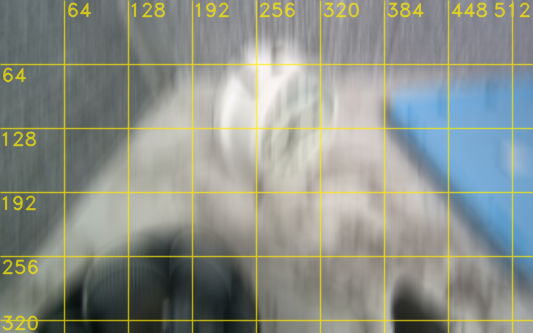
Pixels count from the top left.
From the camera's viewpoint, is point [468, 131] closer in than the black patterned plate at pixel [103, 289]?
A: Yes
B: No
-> B
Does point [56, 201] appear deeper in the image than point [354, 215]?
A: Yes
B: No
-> A
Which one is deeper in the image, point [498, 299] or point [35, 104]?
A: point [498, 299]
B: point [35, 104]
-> B
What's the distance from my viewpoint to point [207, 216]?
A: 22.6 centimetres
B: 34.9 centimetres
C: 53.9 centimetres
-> A
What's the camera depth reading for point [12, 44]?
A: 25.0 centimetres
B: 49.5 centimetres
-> A
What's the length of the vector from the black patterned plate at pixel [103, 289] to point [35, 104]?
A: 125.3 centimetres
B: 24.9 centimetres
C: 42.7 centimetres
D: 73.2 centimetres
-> B
